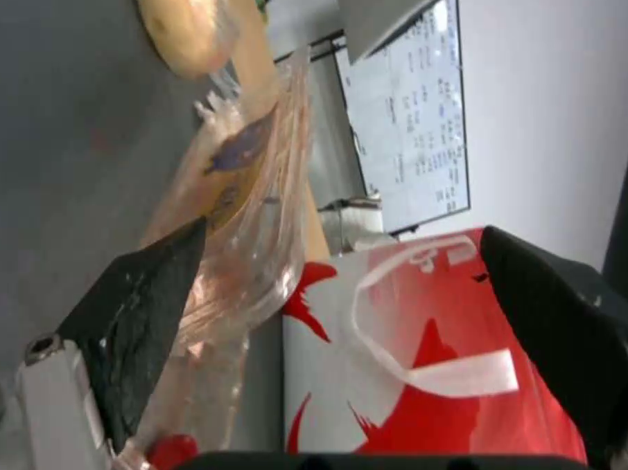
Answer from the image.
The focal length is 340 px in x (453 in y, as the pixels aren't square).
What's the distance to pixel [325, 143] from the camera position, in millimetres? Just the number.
3242
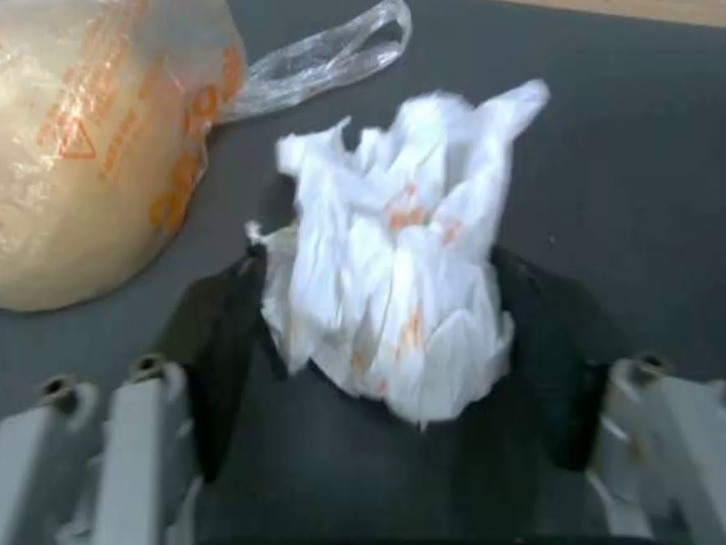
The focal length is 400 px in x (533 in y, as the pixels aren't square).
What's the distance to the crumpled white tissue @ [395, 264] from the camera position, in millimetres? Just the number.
101
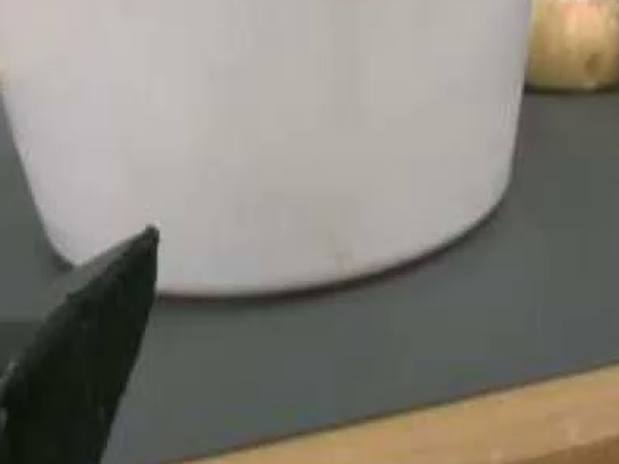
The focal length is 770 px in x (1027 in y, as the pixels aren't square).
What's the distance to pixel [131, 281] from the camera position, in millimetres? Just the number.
121
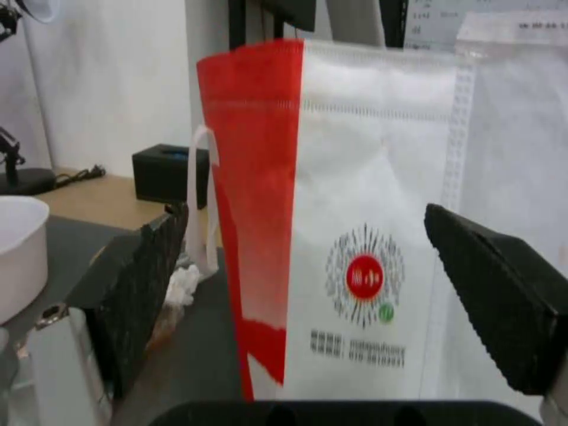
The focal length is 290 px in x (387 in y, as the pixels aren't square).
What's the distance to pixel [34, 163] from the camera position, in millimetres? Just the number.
981
